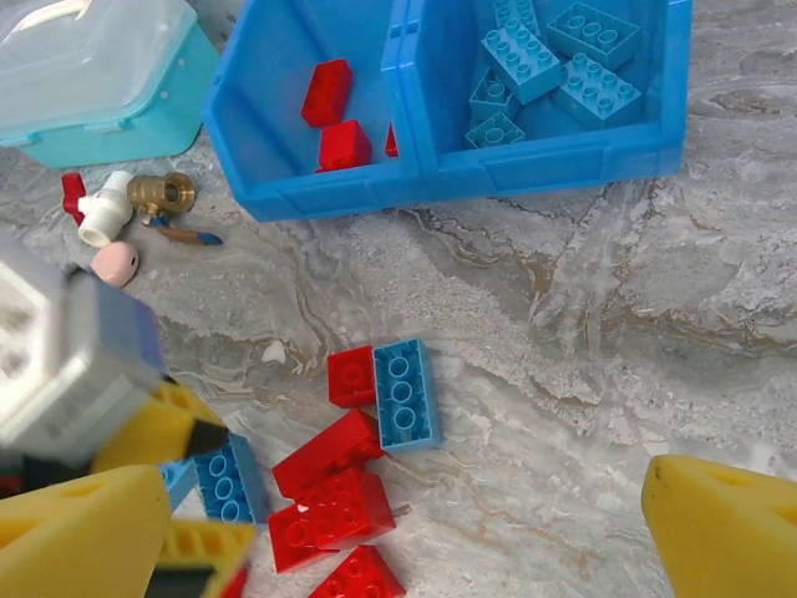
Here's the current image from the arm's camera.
How long do you think the blue brick located at (405, 385) is? Reply in plain English.
=> The actual length of the blue brick located at (405, 385) is close to 0.065 m.
Is the width of the brass fitting above 0.07 m?
=> Nope
i wonder if the blue brick located at (405, 385) is wider than 0.09 m
=> Nope
